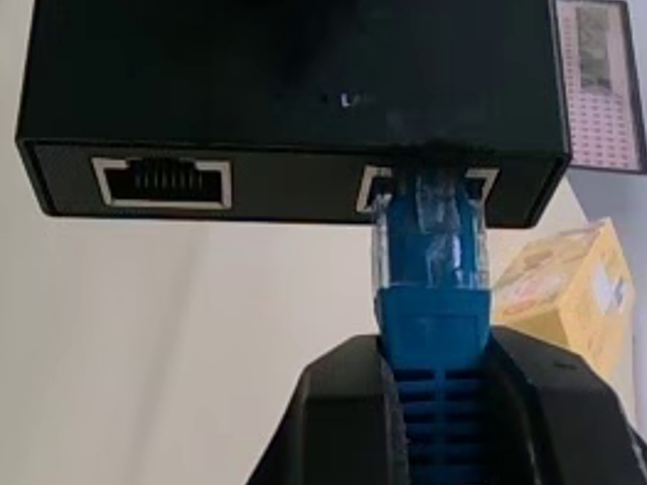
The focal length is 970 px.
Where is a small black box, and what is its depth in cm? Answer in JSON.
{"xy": [202, 84], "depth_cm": 10.5}
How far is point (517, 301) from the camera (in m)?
0.54
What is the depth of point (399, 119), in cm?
10.5
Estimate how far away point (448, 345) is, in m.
0.10
